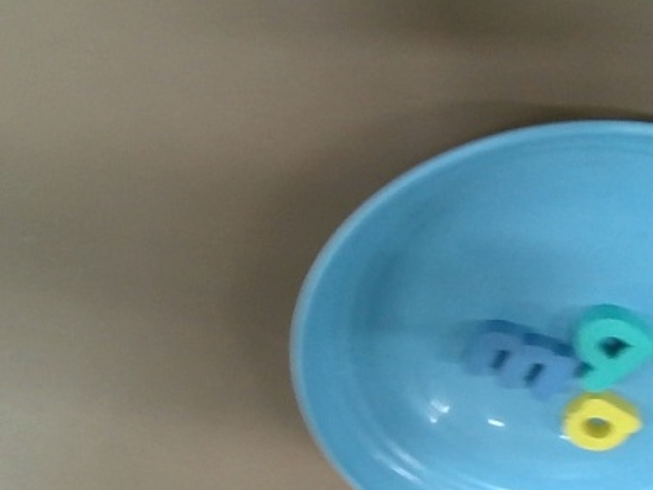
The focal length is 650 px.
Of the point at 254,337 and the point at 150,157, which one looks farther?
the point at 254,337

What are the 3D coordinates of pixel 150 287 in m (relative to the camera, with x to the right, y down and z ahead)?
(-0.071, 0.017, 0.268)

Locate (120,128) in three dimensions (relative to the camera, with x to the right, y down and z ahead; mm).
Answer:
(-72, -40, 235)

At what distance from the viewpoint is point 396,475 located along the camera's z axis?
0.869ft

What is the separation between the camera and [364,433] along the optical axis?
0.257 m

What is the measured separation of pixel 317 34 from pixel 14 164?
13.0cm

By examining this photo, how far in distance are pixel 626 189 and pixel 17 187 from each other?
219 mm

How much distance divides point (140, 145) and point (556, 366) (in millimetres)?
168

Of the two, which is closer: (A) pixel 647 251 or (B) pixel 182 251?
(A) pixel 647 251

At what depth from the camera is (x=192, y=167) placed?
23.6 centimetres

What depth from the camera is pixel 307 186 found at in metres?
0.229

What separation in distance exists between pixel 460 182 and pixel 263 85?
0.233ft

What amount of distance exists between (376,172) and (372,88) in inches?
1.12

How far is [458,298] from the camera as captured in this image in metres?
0.228

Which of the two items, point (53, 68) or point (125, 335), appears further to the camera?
point (125, 335)

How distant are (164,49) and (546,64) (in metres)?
0.120

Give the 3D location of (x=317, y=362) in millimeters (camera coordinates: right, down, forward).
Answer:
(-3, 44, 239)

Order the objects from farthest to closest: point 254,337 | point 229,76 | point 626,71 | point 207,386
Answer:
point 207,386
point 254,337
point 229,76
point 626,71

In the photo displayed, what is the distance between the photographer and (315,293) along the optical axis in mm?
221

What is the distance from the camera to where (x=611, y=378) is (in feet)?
0.735

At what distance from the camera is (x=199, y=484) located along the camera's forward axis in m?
0.326

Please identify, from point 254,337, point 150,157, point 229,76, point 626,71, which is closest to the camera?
point 626,71

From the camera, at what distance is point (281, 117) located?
0.718ft
